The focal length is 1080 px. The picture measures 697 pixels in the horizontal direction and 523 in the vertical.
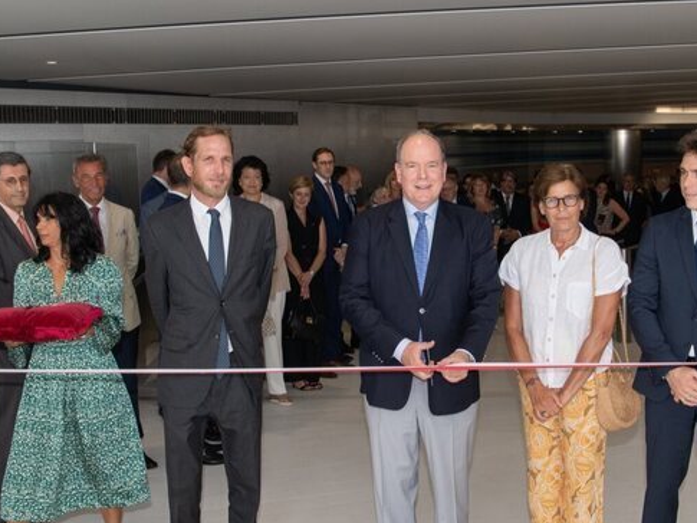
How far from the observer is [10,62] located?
773 centimetres

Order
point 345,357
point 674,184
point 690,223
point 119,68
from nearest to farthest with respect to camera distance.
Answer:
1. point 690,223
2. point 119,68
3. point 345,357
4. point 674,184

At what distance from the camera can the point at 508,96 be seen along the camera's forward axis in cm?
1427

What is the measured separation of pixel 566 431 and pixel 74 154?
561 cm

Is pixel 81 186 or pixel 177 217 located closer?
pixel 177 217

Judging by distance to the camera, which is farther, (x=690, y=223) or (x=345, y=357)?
(x=345, y=357)

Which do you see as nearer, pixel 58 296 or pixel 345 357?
pixel 58 296

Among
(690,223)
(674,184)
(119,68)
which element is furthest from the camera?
(674,184)

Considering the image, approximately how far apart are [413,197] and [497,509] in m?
2.33

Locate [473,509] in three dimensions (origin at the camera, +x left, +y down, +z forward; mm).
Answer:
(-688, 1362, 5872)

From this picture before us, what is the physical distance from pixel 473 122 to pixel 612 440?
488 inches

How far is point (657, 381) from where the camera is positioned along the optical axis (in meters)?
4.23

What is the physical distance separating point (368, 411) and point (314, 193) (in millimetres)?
5100

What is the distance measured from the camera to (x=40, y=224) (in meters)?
4.79

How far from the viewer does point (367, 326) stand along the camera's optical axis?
14.1 feet

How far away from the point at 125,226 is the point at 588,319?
3771 millimetres

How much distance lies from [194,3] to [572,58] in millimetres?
4412

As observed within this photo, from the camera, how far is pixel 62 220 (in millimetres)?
4766

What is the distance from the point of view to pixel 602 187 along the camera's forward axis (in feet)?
52.7

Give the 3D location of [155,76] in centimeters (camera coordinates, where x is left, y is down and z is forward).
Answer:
(162, -155, 920)

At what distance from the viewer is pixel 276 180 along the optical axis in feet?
43.7

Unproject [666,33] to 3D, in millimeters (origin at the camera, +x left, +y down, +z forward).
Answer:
(-2201, -1577, 7408)

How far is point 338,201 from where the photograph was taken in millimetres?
9854
